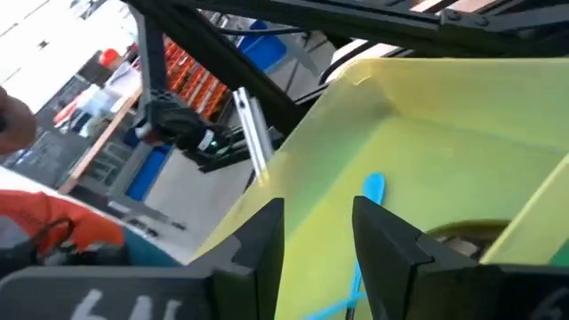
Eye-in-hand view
Which one is less deep in the scene, the surface at (547,121) or the surface at (327,140)? -> The surface at (547,121)
Which one is less deep in the scene, the surface at (255,131) or the surface at (106,142)? -> The surface at (255,131)
Which one is less deep in the scene, the surface at (368,203) or the surface at (333,216)? -> The surface at (368,203)
